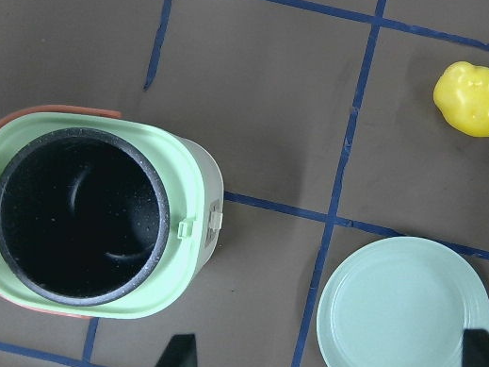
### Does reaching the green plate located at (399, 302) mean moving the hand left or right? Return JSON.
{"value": "right"}

